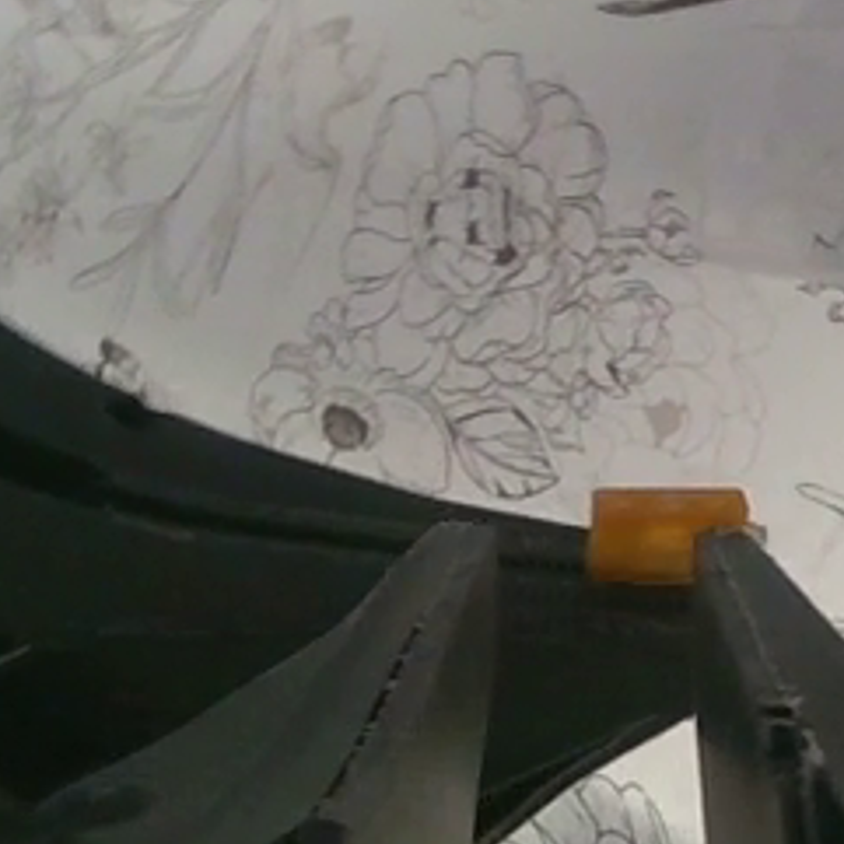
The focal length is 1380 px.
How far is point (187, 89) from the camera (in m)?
0.52
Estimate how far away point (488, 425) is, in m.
0.41
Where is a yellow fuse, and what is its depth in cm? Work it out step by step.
Location: (642, 541)
Opposite edges: (668, 492), (668, 583)
Apparent size = 583 - 492 = 91 px
Real size ≈ 1.1 cm
Depth = focal length · real size / apparent size = 1380 · 1.1 / 91 = 16.7 cm
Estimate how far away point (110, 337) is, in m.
0.54
